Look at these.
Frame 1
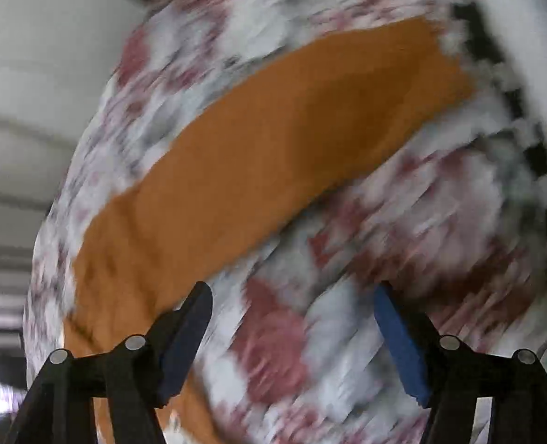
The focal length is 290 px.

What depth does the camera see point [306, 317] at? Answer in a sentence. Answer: Its depth is about 14.4 centimetres.
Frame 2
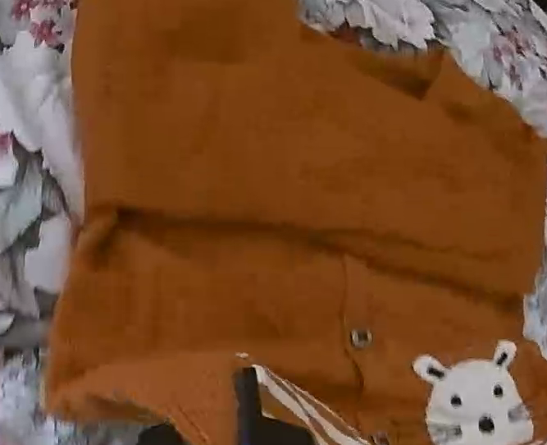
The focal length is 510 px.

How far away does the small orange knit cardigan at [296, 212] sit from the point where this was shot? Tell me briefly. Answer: Looks like 27.0 centimetres.
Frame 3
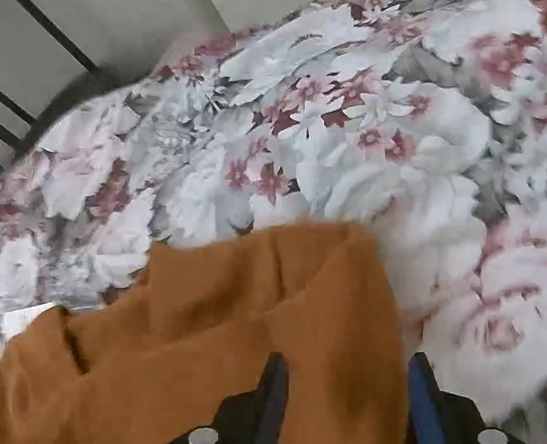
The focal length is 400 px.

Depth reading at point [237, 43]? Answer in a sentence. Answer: It's 28.1 centimetres away.
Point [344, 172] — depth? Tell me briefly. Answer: Roughly 16.2 centimetres from the viewpoint.
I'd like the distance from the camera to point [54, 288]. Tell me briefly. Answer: Looks like 26.7 centimetres.
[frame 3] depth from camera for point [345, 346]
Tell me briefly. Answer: Somewhere near 13.2 centimetres.
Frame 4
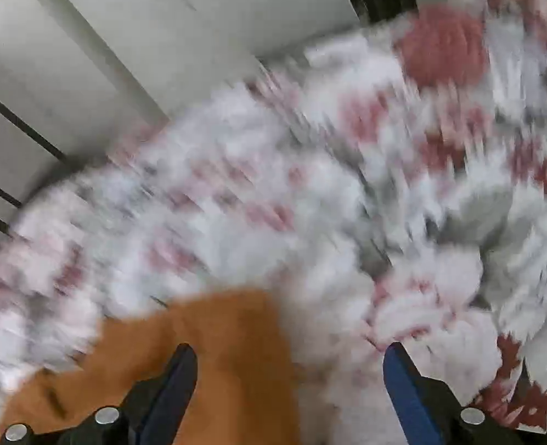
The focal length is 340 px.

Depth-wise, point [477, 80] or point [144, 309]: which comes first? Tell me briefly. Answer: Going with point [477, 80].
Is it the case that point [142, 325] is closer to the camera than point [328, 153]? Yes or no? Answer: No
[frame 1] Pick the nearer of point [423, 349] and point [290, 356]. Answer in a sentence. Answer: Point [423, 349] is closer to the camera.
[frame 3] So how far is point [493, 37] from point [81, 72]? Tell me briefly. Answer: Roughly 78.0 centimetres in a straight line.
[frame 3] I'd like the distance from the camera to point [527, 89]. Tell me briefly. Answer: Depth: 12.9 centimetres.
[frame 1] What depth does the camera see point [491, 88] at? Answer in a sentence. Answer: I'd estimate 9.8 centimetres.
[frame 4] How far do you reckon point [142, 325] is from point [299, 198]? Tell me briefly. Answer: approx 11.0 centimetres
